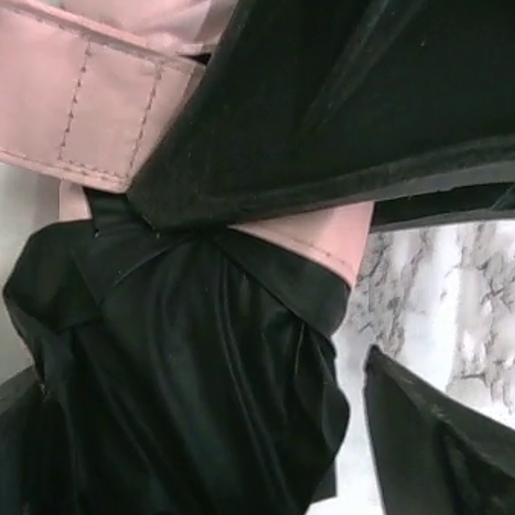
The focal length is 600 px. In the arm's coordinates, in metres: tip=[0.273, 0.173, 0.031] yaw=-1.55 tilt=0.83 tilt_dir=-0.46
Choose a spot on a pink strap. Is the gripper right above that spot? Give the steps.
Pink strap: at (86, 84)
Going straight down, the gripper lands at: (216, 368)
Offset right in the image ≈ -0.033 m
Offset up in the image ≈ 0.064 m
Image right, in the arm's axes = (cos(yaw), sin(yaw)) = (cos(-1.55), sin(-1.55)) = (0.021, -1.000)
Image up, in the arm's axes = (-sin(yaw), cos(yaw)) = (1.000, 0.021)
Move = offset right · image right + offset up · image up = -0.033 · (0.021, -1.000) + 0.064 · (1.000, 0.021) = (0.063, 0.034) m
Target = tip + move = (0.273, 0.173) + (0.063, 0.034) = (0.336, 0.207) m
Length of the move = √(0.063² + 0.034²) = 0.072 m
Lined up (within 0.02 m)? 0.072 ≥ 0.02, so no
